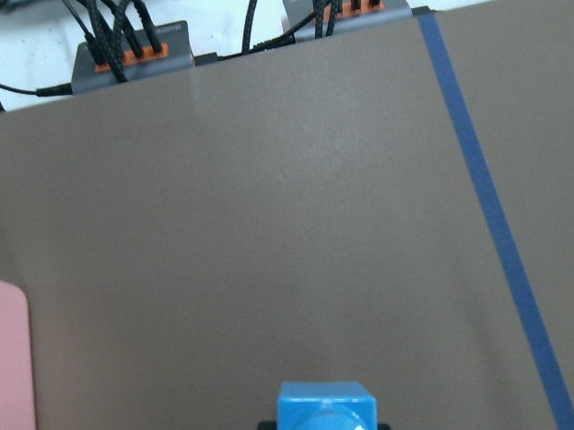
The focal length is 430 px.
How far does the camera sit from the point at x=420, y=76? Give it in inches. 9.3 in
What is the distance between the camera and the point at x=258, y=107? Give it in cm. 23.6 cm
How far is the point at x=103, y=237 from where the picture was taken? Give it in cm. 22.0 cm
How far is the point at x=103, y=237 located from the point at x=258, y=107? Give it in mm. 107 mm
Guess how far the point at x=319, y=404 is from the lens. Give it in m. 0.126 m
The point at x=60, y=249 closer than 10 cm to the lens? No
